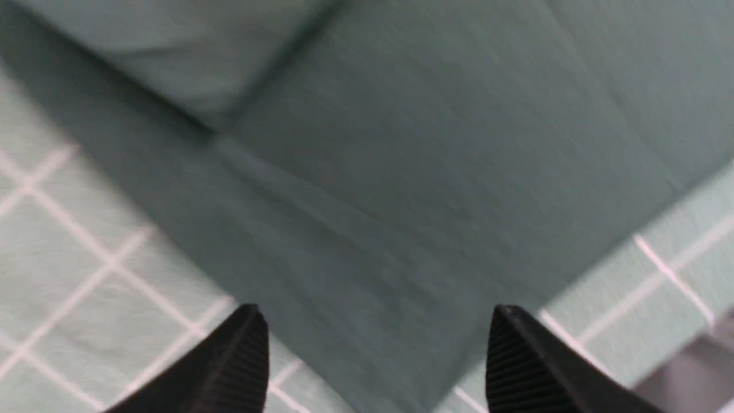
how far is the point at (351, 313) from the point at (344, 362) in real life 0.021 m
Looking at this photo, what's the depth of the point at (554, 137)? 0.198 m
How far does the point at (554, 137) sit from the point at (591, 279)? 0.060 m
